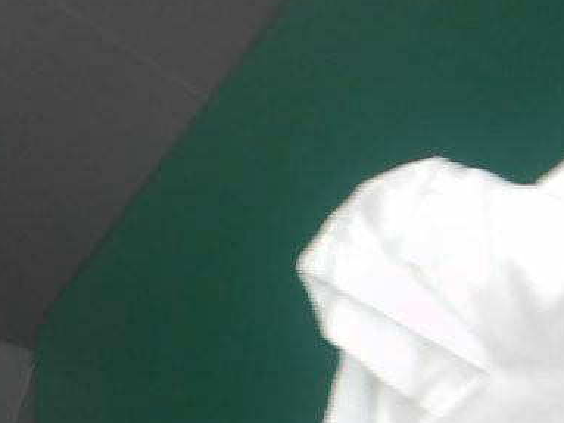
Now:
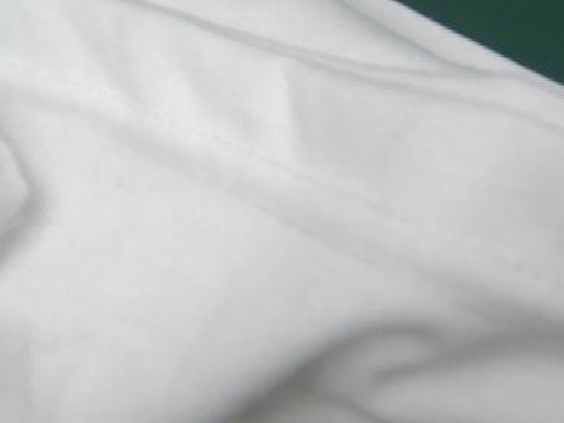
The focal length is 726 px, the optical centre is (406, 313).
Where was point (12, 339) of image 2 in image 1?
out of view
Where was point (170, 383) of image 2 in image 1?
out of view
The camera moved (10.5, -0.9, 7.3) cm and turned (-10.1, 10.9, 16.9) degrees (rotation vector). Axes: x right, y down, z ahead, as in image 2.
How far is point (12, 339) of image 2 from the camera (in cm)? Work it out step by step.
In image 1: out of view, so can't triangulate
Depth ≈ 12.9 cm
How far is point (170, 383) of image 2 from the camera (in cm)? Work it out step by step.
In image 1: out of view, so can't triangulate
Depth ≈ 11.8 cm
